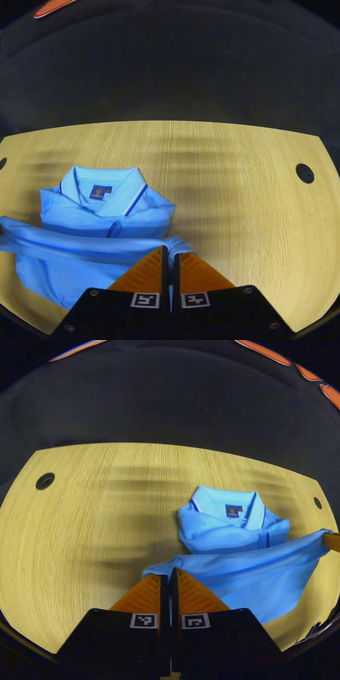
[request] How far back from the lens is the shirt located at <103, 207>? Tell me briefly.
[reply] It's about 25.3 centimetres away.
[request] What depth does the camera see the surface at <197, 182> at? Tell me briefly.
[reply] Close to 29.6 centimetres.
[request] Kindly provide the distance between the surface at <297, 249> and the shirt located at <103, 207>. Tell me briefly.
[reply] About 35.3 centimetres.
